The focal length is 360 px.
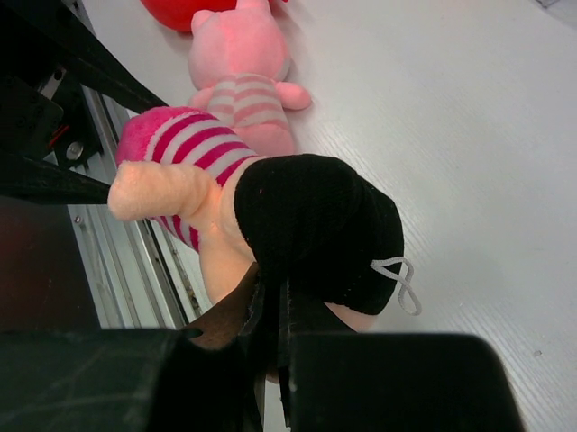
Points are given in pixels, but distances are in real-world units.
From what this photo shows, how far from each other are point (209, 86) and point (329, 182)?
0.984 ft

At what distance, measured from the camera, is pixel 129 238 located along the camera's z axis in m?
0.43

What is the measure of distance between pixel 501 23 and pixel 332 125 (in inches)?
7.69

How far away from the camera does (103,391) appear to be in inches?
1.20

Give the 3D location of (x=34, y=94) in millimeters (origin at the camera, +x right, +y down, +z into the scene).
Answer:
(-140, -69, 193)

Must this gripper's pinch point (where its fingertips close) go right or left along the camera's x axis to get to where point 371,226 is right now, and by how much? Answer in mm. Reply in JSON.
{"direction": "right", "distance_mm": 39}

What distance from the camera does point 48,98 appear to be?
0.700 ft

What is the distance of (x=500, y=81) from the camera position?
339mm

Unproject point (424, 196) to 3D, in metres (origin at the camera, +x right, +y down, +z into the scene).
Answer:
(0.125, -0.021, 0.333)

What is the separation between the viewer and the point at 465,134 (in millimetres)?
336

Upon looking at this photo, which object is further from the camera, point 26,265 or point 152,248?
point 26,265

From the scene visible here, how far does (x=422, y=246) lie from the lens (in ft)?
1.05

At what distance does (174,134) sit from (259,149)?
187 mm

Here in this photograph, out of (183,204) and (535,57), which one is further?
(535,57)

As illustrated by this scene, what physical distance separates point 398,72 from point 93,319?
44.5cm

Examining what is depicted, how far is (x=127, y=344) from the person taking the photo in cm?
3.3

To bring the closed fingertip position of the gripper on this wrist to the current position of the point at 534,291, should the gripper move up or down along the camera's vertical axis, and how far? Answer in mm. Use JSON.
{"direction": "down", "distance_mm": 39}

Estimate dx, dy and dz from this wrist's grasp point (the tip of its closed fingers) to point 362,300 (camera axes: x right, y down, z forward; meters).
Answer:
(0.037, 0.016, 0.005)

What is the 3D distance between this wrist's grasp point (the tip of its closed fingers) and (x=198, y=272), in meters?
0.26

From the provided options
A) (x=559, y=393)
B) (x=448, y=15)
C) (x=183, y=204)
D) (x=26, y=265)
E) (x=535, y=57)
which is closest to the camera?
(x=183, y=204)

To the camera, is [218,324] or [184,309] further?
[184,309]

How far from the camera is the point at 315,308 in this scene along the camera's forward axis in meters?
0.09

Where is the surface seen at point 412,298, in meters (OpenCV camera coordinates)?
(0.106, 0.069, 0.309)

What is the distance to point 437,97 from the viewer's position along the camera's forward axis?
1.164 feet

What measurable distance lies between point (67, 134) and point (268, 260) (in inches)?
20.67

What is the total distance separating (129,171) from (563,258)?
1.055ft

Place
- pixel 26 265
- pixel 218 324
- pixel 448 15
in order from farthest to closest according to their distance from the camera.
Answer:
pixel 26 265, pixel 448 15, pixel 218 324
